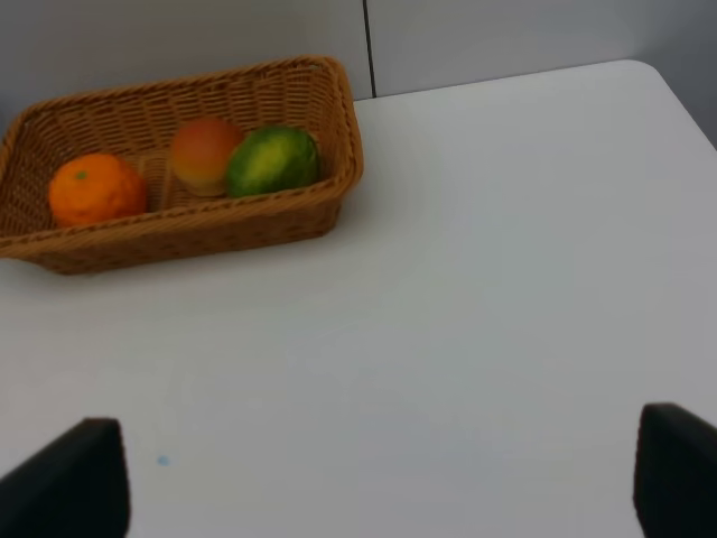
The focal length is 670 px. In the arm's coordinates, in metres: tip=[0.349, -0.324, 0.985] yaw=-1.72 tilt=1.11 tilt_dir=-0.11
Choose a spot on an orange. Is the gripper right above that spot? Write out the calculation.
Orange: at (95, 187)
Going straight down, the gripper lands: below the image
Offset right in the image: about -0.215 m
Offset up in the image: about 0.326 m
Image right, in the arm's axes = (cos(yaw), sin(yaw)) = (cos(-1.72), sin(-1.72)) = (-0.149, -0.989)
Image up, in the arm's axes = (-sin(yaw), cos(yaw)) = (0.989, -0.149)
Move = offset right * image right + offset up * image up = -0.215 * (-0.149, -0.989) + 0.326 * (0.989, -0.149) = (0.354, 0.164) m
New position = tip + move = (0.349, -0.324) + (0.354, 0.164) = (0.703, -0.160) m
Distance to move = sqrt(0.354^2 + 0.164^2) = 0.390 m
Lined up (within 0.02 m)? 0.390 >= 0.02, so no
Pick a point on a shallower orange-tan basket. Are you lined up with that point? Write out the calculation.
Shallower orange-tan basket: at (169, 230)
Going straight down, the gripper lands: below the image
Offset right in the image: about -0.152 m
Offset up in the image: about 0.280 m
Image right, in the arm's axes = (cos(yaw), sin(yaw)) = (cos(-1.72), sin(-1.72)) = (-0.149, -0.989)
Image up, in the arm's axes = (-sin(yaw), cos(yaw)) = (0.989, -0.149)
Move = offset right * image right + offset up * image up = -0.152 * (-0.149, -0.989) + 0.280 * (0.989, -0.149) = (0.300, 0.109) m
New position = tip + move = (0.349, -0.324) + (0.300, 0.109) = (0.649, -0.215) m
Distance to move = sqrt(0.300^2 + 0.109^2) = 0.319 m
Lined up (within 0.02 m)? 0.319 >= 0.02, so no
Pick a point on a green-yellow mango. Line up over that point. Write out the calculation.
Green-yellow mango: at (271, 161)
Going straight down, the gripper lands: below the image
Offset right in the image: about -0.083 m
Offset up in the image: about 0.336 m
Image right, in the arm's axes = (cos(yaw), sin(yaw)) = (cos(-1.72), sin(-1.72)) = (-0.149, -0.989)
Image up, in the arm's axes = (-sin(yaw), cos(yaw)) = (0.989, -0.149)
Move = offset right * image right + offset up * image up = -0.083 * (-0.149, -0.989) + 0.336 * (0.989, -0.149) = (0.345, 0.032) m
New position = tip + move = (0.349, -0.324) + (0.345, 0.032) = (0.694, -0.292) m
Distance to move = sqrt(0.345^2 + 0.032^2) = 0.346 m
Already lined up (within 0.02 m)? 0.346 >= 0.02, so no
